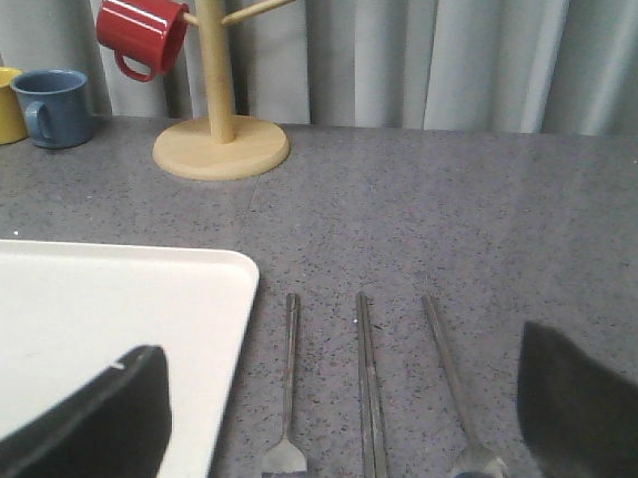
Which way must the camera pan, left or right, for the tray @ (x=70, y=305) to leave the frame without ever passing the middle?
right
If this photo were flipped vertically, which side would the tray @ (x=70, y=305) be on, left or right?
left
